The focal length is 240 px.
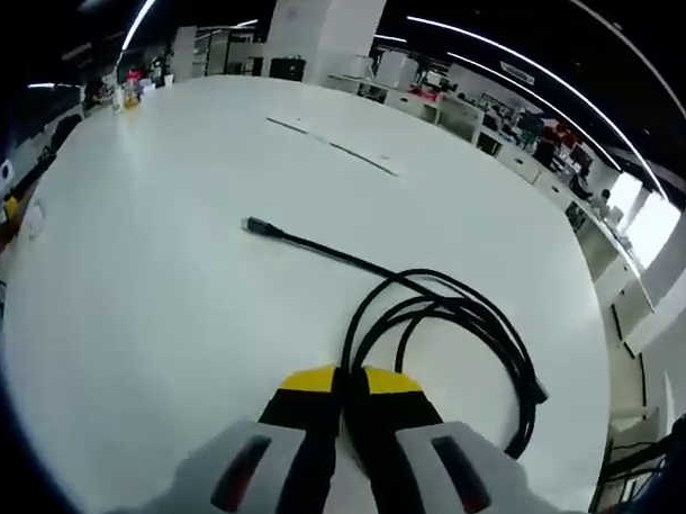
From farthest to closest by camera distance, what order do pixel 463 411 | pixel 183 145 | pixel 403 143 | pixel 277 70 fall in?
pixel 277 70 → pixel 403 143 → pixel 183 145 → pixel 463 411

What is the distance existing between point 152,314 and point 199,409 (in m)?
0.07

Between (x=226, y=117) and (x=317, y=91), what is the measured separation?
539mm

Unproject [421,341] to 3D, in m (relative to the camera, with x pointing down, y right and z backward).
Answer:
(0.057, 0.052, -0.146)

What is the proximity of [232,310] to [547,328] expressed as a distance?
294 millimetres

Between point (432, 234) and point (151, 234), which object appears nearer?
point (151, 234)

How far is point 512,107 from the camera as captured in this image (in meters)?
3.87

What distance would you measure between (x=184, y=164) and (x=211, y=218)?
0.455 ft

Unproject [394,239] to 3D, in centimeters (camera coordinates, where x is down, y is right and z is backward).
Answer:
(-1.7, 4.7, -21.3)

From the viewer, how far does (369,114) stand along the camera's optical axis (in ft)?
1.92

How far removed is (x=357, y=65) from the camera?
2017 mm

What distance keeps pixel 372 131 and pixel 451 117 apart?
164.8cm

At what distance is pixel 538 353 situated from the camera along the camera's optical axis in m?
0.15

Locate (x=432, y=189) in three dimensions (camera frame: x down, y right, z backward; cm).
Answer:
(-9.6, 12.6, -30.9)

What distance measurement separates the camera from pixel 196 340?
0.379 ft

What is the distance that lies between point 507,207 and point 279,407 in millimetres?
459

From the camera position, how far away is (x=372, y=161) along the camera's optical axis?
1.072ft

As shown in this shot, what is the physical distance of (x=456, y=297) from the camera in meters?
0.17

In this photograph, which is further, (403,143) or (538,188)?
(538,188)

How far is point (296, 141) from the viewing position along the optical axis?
1.098 ft

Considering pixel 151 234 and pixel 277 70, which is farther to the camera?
pixel 277 70

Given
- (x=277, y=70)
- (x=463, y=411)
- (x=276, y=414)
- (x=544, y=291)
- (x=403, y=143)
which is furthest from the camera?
(x=277, y=70)

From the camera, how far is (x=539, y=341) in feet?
0.53
